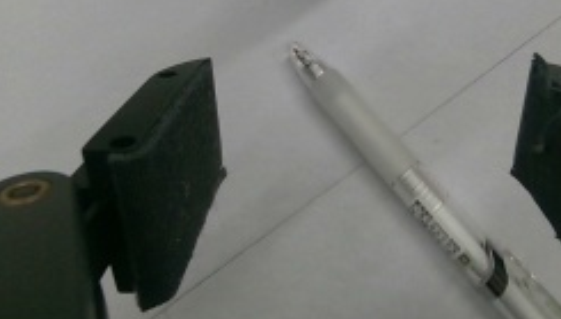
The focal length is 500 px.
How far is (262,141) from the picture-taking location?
15.4cm

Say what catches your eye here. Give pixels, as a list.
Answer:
- clear plastic pen (447,221)

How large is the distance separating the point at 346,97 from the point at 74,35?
0.090 meters

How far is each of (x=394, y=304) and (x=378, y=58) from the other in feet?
0.252

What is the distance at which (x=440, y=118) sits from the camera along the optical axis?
15.3 cm

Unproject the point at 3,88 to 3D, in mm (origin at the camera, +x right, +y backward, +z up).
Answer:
(-85, -161, 22)

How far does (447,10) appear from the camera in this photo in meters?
0.163

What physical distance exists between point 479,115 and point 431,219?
3.9 cm

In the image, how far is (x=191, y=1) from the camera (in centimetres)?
16.7

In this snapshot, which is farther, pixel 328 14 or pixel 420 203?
pixel 328 14

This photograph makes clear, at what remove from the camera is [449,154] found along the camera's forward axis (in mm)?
150

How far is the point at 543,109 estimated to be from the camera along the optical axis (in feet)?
0.307

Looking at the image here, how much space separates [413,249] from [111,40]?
4.54 inches

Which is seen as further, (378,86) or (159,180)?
(378,86)

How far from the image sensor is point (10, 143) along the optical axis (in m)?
0.156

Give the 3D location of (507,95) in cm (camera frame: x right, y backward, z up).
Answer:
(7.4, -15.4, 2.1)

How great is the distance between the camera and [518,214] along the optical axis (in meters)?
0.144

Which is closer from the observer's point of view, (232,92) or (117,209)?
(117,209)
